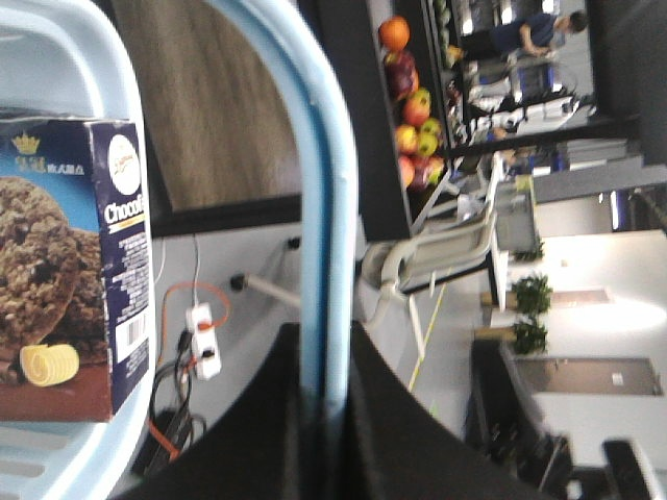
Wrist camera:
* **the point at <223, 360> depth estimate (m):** 1.73
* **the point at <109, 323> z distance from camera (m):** 0.21
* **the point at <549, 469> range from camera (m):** 0.36
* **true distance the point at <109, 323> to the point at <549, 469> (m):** 0.31
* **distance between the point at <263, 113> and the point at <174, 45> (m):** 0.28
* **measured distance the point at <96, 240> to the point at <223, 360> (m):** 1.61
